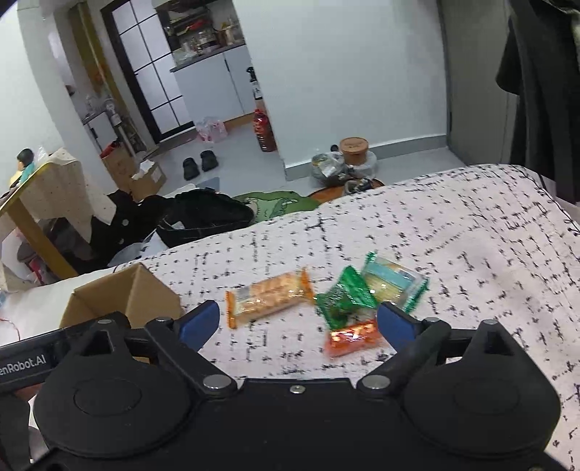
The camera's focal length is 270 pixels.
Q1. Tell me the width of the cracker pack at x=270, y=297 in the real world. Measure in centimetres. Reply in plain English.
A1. The true width of the cracker pack at x=270, y=297 is 4.0 cm.

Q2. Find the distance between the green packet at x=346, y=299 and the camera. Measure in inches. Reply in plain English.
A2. From the lens, the green packet at x=346, y=299 is about 9.6 in away.

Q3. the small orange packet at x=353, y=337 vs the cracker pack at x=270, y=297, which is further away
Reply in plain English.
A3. Of the pair the small orange packet at x=353, y=337 and the cracker pack at x=270, y=297, the one farther out is the cracker pack.

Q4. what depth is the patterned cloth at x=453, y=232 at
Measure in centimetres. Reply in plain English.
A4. Measured from the camera, the patterned cloth at x=453, y=232 is 27.8 cm away.

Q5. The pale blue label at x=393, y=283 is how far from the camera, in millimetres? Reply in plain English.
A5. The pale blue label at x=393, y=283 appears at a camera distance of 255 mm.

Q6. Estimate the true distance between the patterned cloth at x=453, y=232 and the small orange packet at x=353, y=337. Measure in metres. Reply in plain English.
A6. Straight-line distance, the patterned cloth at x=453, y=232 to the small orange packet at x=353, y=337: 0.169 m.

